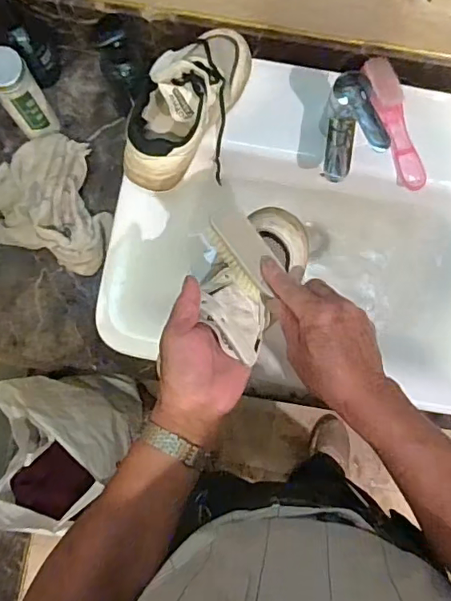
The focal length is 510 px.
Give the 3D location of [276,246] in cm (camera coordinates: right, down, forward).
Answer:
(5.5, -5.6, 54.7)

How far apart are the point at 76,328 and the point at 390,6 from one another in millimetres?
619

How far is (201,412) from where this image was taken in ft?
1.499

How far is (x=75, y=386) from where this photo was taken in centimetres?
131.9

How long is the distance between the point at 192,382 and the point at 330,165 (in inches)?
14.33

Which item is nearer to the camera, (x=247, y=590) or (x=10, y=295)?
(x=247, y=590)

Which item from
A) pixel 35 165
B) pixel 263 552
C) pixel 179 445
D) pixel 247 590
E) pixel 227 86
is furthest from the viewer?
pixel 35 165

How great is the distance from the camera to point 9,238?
0.790 m

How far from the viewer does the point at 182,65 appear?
64.5cm

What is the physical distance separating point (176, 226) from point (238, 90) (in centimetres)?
20.0

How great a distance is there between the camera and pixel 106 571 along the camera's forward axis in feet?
1.299

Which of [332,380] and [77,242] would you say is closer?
[332,380]

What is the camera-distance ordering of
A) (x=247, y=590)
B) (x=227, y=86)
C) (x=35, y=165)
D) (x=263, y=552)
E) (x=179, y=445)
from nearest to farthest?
1. (x=247, y=590)
2. (x=263, y=552)
3. (x=179, y=445)
4. (x=227, y=86)
5. (x=35, y=165)

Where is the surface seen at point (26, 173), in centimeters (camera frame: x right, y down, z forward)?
(-30.1, -19.1, 79.9)

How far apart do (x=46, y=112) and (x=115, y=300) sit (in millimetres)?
323

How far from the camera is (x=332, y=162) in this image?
0.665 metres

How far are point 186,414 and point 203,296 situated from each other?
120 millimetres

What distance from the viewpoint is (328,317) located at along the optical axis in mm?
459

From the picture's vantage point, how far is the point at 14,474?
122.9 cm

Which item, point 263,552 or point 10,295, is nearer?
point 263,552

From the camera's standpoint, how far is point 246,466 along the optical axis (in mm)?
1409

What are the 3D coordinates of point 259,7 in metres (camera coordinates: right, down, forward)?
(0.050, -0.415, 0.753)

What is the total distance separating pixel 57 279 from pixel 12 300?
77 mm
